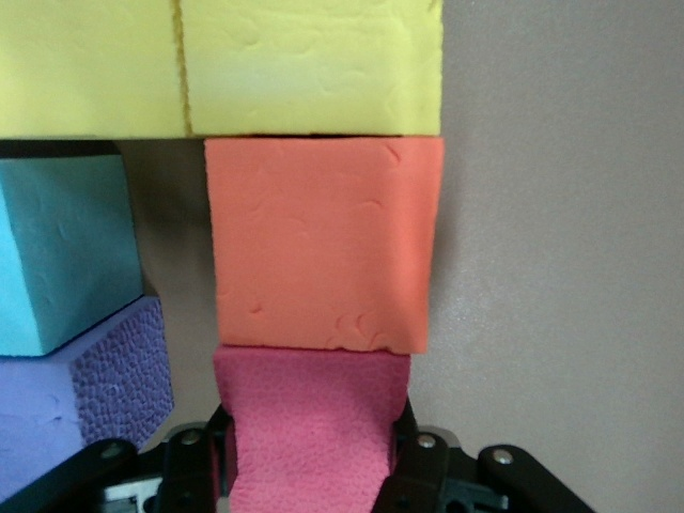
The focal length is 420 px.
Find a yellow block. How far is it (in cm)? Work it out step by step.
Pixel: (279, 66)
Opposite edges: (187, 67), (440, 67)
Size in the image = 440 - 187 = 253 px
True size: about 6.1 cm
Depth = focal length * true size / size in the image = 420 * 6.1 / 253 = 10.1 cm
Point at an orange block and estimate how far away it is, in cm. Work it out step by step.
Pixel: (324, 221)
Opposite edges: (214, 245), (432, 245)
Size in the image = 432 - 214 = 218 px
True size: about 6.0 cm
Depth = focal length * true size / size in the image = 420 * 6.0 / 218 = 11.6 cm
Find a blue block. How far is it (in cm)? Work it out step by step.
Pixel: (70, 266)
Opposite edges: (71, 157), (71, 338)
Size in the image = 338 - 157 = 181 px
True size: about 6.0 cm
Depth = focal length * true size / size in the image = 420 * 6.0 / 181 = 13.9 cm
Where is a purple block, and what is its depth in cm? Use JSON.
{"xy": [103, 387], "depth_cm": 14.5}
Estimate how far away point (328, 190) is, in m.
0.107
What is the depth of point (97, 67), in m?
0.101
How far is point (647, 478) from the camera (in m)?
0.187
